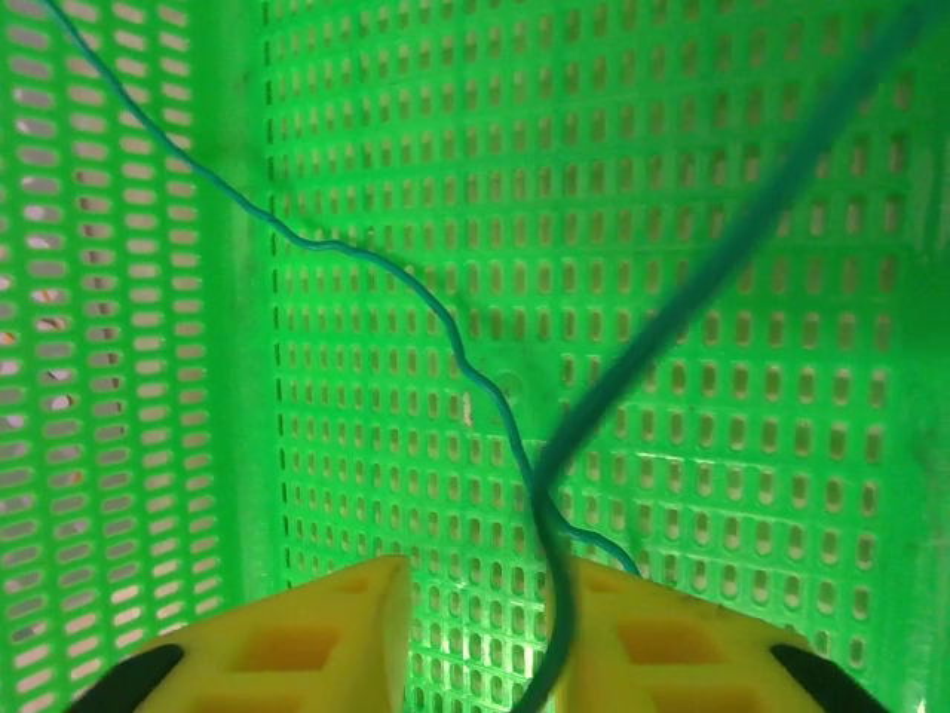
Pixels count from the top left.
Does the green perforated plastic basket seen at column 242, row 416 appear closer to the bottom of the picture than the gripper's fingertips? No.
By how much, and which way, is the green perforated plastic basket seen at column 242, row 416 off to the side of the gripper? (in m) Best guess: 0.077 m left.
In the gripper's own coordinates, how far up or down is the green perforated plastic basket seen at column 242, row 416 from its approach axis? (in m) The gripper should go 0.027 m down.
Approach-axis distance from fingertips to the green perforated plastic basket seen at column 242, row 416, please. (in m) About 0.097 m along the axis.
